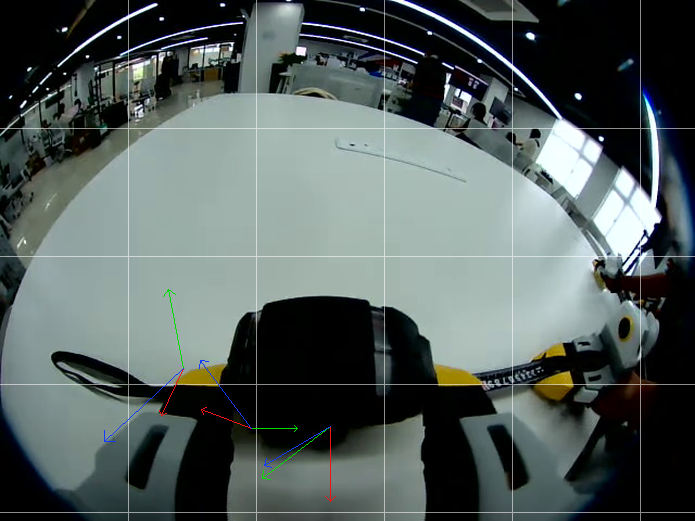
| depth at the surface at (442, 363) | 6.0 inches. |
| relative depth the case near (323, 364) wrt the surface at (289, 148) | -10.3 inches. |
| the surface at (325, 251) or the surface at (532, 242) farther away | The surface at (532, 242). |
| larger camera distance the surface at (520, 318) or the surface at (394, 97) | The surface at (394, 97). |
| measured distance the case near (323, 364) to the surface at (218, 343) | 3.8 inches. |
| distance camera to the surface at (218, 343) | 5.0 inches. |
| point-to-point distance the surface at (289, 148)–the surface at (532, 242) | 20.1 inches. |
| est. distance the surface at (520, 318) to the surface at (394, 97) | 125.8 inches. |
